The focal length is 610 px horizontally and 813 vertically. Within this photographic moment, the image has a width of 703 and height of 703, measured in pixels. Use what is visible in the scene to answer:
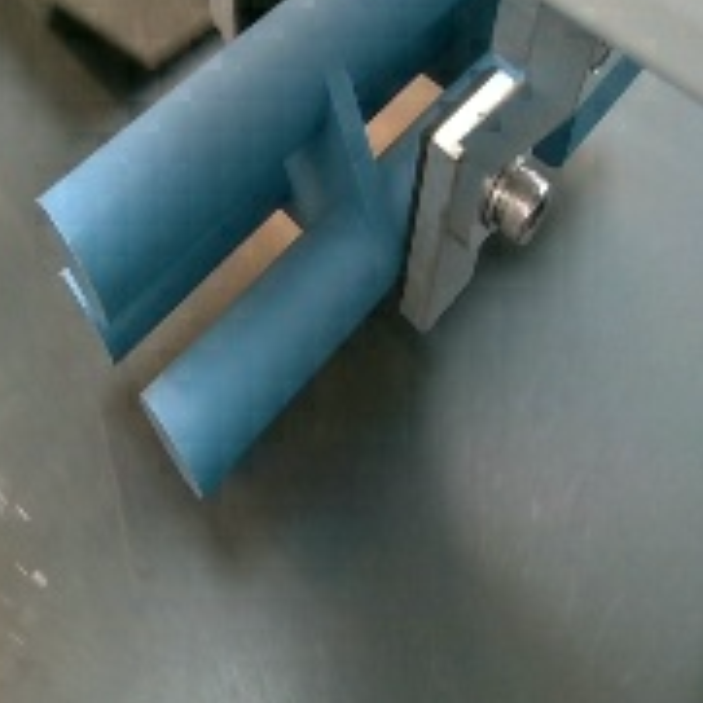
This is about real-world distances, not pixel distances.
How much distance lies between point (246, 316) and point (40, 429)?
0.234ft

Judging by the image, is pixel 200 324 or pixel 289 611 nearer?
pixel 289 611

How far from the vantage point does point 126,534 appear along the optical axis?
5.36 inches

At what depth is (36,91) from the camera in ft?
0.67

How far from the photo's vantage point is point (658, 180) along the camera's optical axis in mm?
192

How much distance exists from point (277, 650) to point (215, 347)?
51 mm

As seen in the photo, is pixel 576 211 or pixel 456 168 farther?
pixel 576 211

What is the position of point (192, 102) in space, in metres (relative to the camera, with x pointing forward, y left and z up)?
(0.105, 0.028, 0.033)

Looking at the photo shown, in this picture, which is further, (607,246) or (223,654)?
(607,246)

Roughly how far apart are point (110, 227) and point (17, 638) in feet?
0.24

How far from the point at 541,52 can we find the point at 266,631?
0.324 feet

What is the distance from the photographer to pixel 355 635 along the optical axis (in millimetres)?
129

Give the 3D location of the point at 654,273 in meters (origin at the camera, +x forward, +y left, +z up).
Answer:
(0.176, -0.084, 0.016)

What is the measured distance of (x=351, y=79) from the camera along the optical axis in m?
0.12

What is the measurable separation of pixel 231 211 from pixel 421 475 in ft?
0.22

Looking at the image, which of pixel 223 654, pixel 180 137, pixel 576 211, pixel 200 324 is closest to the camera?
pixel 180 137

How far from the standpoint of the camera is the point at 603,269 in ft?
0.57

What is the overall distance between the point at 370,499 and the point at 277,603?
0.091 feet

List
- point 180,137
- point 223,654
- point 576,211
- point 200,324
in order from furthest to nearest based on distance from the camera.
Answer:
point 576,211
point 200,324
point 223,654
point 180,137

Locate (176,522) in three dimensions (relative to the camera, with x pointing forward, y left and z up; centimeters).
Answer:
(13.8, 4.0, -2.9)

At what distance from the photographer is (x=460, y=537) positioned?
0.457 ft

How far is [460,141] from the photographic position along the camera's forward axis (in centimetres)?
10.2

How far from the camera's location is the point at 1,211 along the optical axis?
17.9cm
